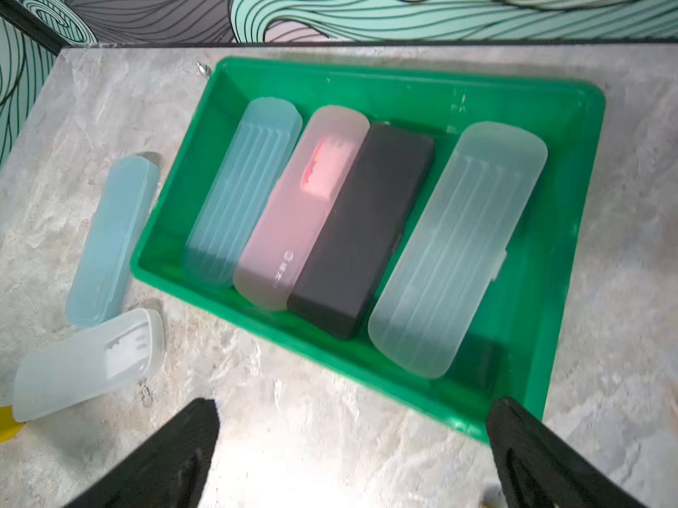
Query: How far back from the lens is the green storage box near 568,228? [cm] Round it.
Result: 19
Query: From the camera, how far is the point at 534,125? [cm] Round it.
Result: 25
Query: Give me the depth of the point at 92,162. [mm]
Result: 450
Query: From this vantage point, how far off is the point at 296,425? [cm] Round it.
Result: 27
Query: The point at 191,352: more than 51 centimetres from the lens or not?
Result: No
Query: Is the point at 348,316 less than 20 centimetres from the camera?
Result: No
